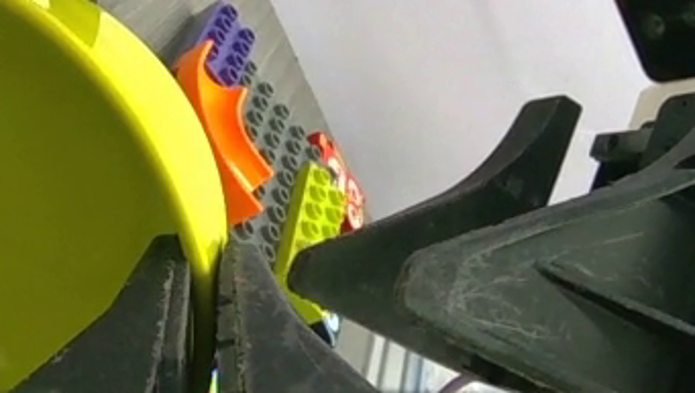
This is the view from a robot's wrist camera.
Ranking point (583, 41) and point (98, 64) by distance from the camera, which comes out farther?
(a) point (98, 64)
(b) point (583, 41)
b
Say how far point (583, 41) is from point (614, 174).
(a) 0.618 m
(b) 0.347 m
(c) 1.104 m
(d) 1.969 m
b
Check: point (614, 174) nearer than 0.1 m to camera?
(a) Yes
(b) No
b
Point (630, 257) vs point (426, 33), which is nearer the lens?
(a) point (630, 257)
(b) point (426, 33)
a
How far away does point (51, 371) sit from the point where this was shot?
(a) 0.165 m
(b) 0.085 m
b
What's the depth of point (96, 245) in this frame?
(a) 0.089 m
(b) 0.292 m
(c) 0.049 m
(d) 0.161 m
d
